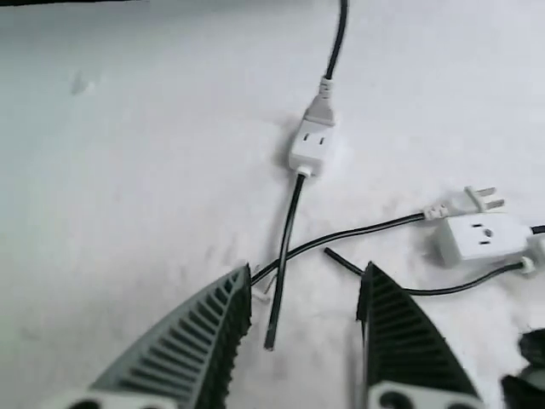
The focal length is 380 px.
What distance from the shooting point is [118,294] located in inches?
9.44

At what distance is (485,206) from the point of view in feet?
0.81

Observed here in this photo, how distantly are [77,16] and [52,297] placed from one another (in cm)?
27.5

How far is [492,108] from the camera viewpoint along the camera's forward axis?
0.31m

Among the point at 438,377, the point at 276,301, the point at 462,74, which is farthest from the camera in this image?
the point at 462,74

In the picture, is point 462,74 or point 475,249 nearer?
point 475,249

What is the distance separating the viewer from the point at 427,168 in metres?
0.28

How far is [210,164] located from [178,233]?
0.192ft

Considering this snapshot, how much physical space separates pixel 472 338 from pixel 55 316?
0.25m

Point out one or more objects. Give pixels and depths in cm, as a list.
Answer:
- white socket (479, 239): 23.3 cm
- counter (128, 170): 28.3 cm

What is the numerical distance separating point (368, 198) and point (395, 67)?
0.439ft

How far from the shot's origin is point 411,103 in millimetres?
312

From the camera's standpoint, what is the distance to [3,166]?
0.939 feet

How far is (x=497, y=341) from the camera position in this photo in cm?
22.5

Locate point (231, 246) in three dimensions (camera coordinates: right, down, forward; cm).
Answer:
(-2.8, 2.7, 25.4)

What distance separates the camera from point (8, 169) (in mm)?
285

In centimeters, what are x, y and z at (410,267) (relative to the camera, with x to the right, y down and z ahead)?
(8.8, 3.9, 24.7)

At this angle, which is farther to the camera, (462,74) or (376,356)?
(462,74)
